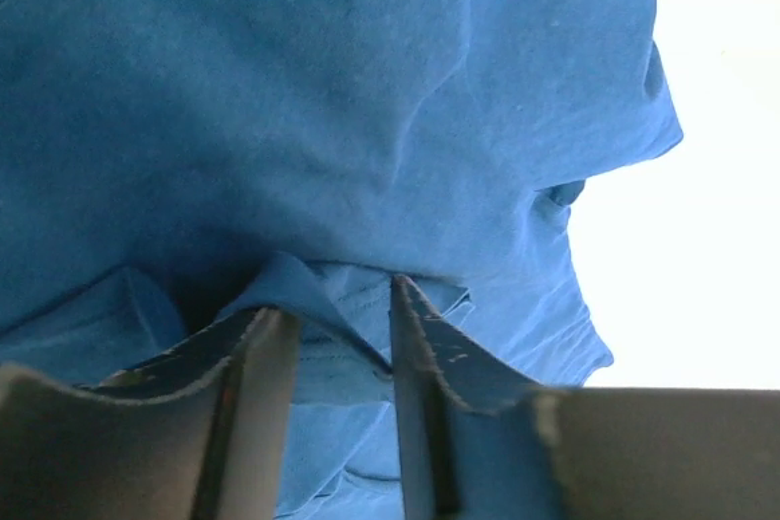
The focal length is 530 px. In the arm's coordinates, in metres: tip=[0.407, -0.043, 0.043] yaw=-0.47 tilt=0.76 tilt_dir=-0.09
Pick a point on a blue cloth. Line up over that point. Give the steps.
Blue cloth: pixel (193, 87)
Where the gripper would land: (291, 240)
Offset right in the image: about -0.023 m
Offset up in the image: about 0.057 m
Image right, in the arm's axes = (cos(yaw), sin(yaw)) = (cos(-0.47), sin(-0.47)) = (0.892, -0.453)
Image up, in the arm's axes = (-sin(yaw), cos(yaw)) = (0.453, 0.892)
Move = offset right * image right + offset up * image up = -0.023 * (0.892, -0.453) + 0.057 * (0.453, 0.892) = (0.005, 0.061) m
New position = tip + move = (0.407, -0.043) + (0.005, 0.061) = (0.412, 0.018) m
Distance to move = sqrt(0.005^2 + 0.061^2) = 0.061 m
Lined up before moving (within 0.02 m)? 0.061 >= 0.02, so no
